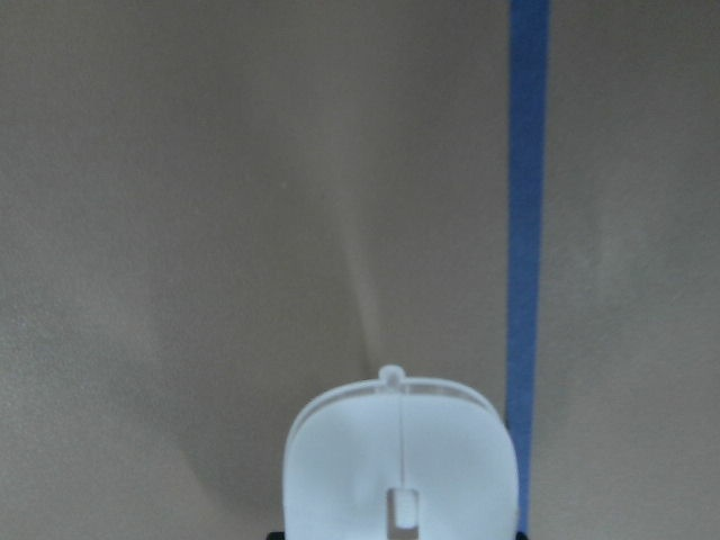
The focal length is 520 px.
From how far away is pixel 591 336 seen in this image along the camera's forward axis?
173 mm

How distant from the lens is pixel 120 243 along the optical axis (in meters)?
0.143

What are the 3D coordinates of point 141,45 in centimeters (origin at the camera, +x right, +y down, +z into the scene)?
(-5.1, -5.3, 12.2)

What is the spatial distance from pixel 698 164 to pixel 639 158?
1.9cm

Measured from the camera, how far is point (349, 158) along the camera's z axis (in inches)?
5.48

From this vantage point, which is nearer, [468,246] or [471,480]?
[471,480]

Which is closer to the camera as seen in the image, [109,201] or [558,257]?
[109,201]

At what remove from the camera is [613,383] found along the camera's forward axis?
182 mm

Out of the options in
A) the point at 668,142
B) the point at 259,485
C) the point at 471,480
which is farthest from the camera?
the point at 259,485

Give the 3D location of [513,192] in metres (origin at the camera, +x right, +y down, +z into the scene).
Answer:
(0.044, -0.023, 0.148)

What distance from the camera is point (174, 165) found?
0.135 meters

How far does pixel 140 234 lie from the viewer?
0.143 m

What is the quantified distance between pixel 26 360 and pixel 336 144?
113 mm

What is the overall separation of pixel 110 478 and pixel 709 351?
0.693 feet

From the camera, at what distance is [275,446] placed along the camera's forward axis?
0.179 metres

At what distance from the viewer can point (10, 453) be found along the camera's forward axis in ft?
0.558

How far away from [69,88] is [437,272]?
0.354ft

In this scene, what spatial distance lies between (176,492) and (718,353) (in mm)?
196

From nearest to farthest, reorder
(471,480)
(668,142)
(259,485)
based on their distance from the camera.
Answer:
(471,480)
(668,142)
(259,485)

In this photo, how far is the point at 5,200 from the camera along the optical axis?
0.135m

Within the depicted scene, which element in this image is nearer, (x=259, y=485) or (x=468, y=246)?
(x=468, y=246)

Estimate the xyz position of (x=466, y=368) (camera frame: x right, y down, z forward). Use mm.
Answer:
(35, 32, 174)

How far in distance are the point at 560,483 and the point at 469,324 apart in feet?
0.279
